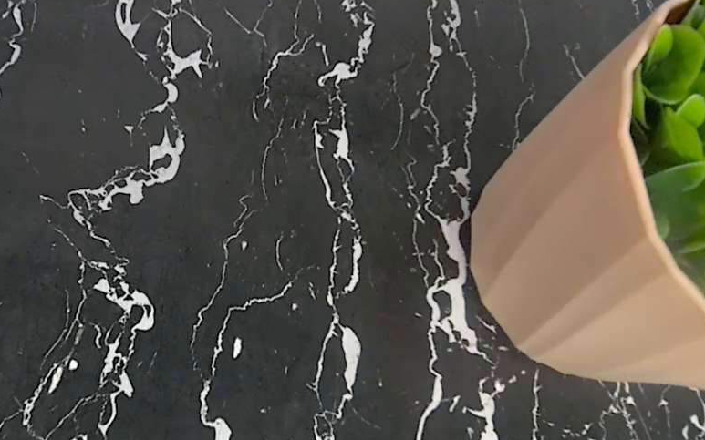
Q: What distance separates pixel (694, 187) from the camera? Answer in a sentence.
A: From the viewpoint of this photo, pixel (694, 187) is 21.7 cm away.
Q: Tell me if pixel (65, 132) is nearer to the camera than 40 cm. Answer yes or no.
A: yes
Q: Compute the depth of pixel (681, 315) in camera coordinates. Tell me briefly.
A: Along the camera's viewing axis, pixel (681, 315) is 20.8 cm out.
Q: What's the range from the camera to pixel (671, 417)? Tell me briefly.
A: The photo places pixel (671, 417) at a depth of 33.5 cm.
